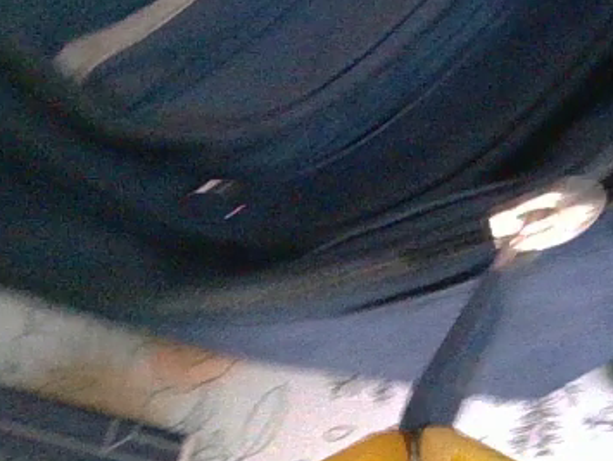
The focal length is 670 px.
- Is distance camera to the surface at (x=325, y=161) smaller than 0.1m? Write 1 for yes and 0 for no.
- 0
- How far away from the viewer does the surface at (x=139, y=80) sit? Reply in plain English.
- The depth at the surface at (x=139, y=80) is 0.198m.
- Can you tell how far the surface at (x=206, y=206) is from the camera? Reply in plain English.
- Relative to the camera, the surface at (x=206, y=206) sits at a depth of 0.190m.
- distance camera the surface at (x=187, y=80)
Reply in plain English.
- Measured from the camera, the surface at (x=187, y=80) is 0.195m away.
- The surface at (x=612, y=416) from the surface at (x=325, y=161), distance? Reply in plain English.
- A straight line from the surface at (x=612, y=416) to the surface at (x=325, y=161) would be 0.111m long.
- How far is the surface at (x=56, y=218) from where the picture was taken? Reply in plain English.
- The distance from the camera to the surface at (x=56, y=218) is 0.197m.
